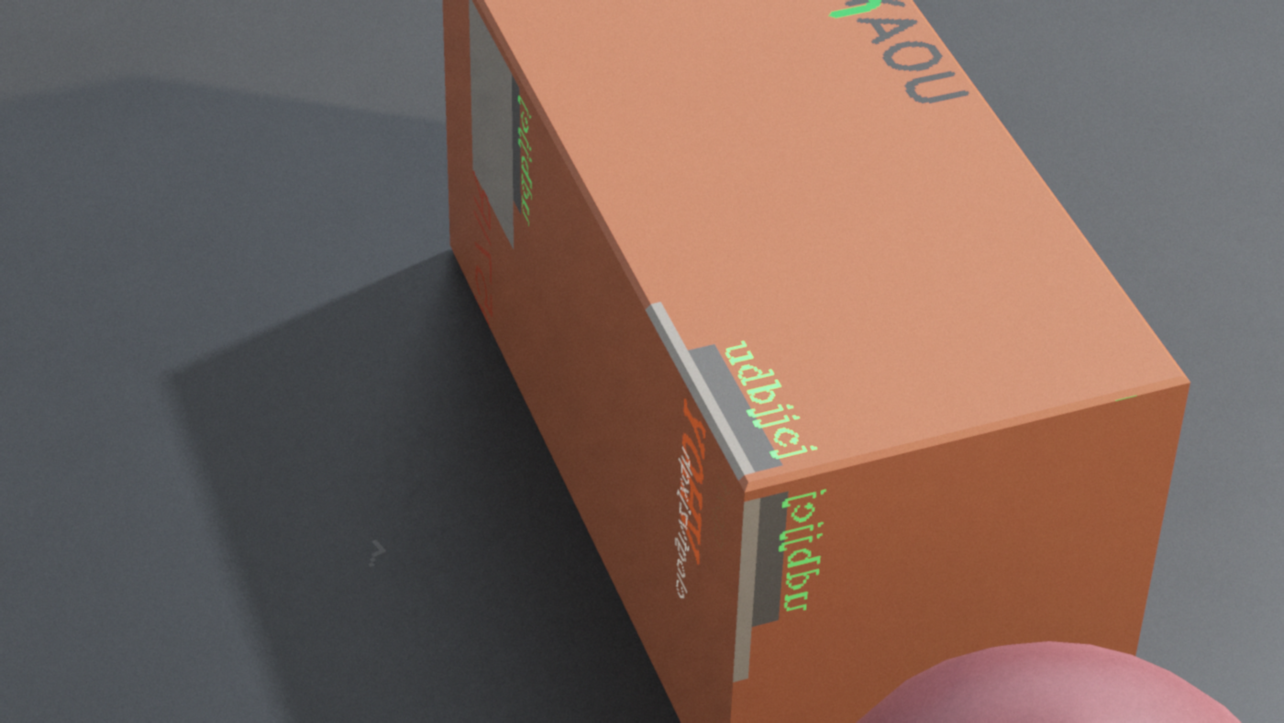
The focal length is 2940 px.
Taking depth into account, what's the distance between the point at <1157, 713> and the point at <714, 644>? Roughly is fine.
About 3 inches
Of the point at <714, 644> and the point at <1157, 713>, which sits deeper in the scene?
The point at <714, 644>
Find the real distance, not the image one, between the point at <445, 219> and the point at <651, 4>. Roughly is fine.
About 3 inches
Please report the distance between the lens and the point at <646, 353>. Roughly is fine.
About 16 inches
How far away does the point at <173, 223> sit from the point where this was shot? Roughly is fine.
About 20 inches
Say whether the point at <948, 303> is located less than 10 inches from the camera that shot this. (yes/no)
No
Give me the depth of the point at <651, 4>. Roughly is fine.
About 18 inches
